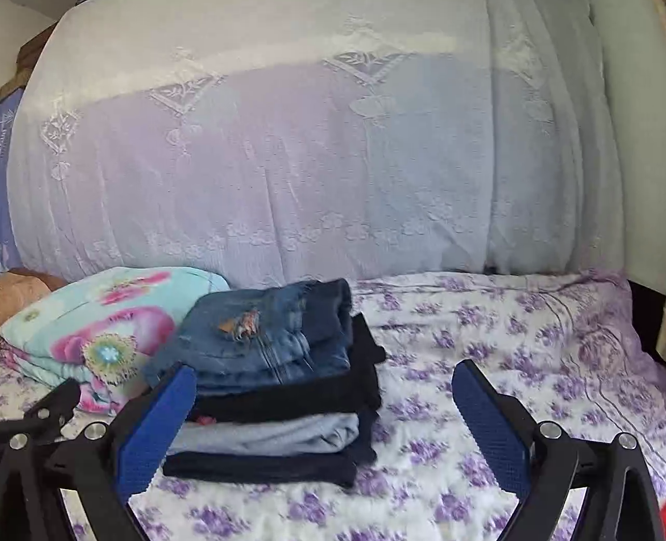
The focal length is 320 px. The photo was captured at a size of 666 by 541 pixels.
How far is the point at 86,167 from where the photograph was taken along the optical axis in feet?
2.199

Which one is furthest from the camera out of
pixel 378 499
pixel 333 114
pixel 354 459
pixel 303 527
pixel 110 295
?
pixel 333 114

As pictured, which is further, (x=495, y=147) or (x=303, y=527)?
(x=495, y=147)

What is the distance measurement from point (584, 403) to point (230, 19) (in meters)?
1.170

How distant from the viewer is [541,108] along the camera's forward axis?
566 mm

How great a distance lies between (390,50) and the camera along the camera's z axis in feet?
1.973

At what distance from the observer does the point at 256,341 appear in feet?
1.039

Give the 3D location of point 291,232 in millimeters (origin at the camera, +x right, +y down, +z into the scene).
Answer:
(-92, -86, 708)

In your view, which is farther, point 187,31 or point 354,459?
point 187,31

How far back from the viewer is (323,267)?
0.712 m

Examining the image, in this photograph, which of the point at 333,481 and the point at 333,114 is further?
the point at 333,114

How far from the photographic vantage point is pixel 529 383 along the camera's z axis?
47.4 centimetres

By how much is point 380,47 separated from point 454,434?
784 mm

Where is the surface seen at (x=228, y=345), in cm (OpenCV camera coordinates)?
(-11.5, 8.3, 33.2)

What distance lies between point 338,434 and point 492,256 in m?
0.517

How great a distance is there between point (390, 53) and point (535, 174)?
0.429 metres

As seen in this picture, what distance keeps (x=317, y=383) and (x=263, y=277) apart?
1.527 ft

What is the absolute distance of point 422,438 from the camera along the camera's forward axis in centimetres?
39.3

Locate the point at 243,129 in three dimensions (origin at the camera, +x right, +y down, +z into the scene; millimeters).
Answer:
(-204, -327, 667)

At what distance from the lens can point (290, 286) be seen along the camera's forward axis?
0.404 m

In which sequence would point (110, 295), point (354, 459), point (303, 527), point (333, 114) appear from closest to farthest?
point (303, 527)
point (354, 459)
point (110, 295)
point (333, 114)

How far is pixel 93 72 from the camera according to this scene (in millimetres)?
623

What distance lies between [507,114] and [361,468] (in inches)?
28.83
